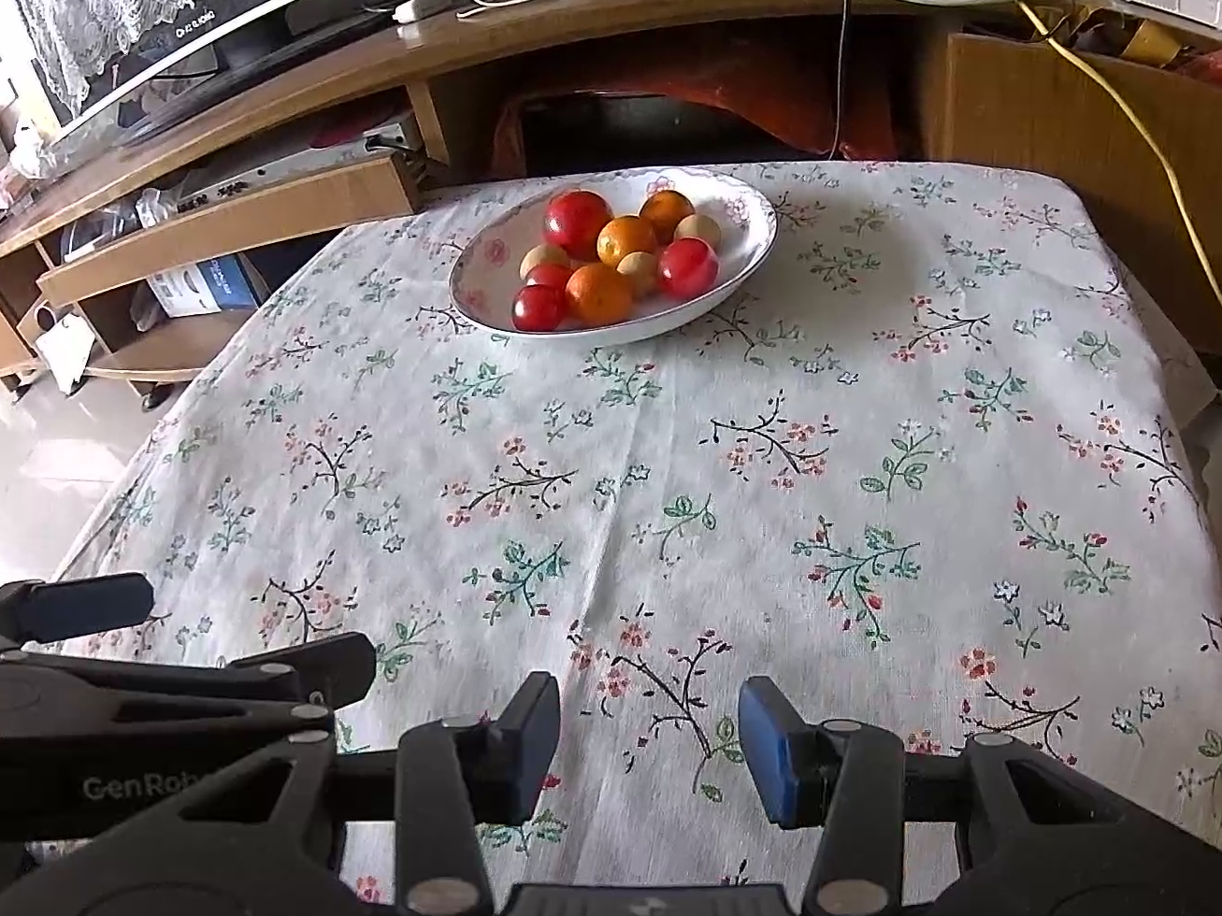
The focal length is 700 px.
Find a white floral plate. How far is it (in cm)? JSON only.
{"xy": [481, 283], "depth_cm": 38.0}
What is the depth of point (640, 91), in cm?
49.1
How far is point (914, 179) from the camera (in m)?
0.41
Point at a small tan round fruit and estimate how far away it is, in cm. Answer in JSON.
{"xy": [695, 228], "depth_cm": 36.2}
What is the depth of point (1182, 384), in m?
0.48
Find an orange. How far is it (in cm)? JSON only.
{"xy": [601, 300], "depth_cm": 33.2}
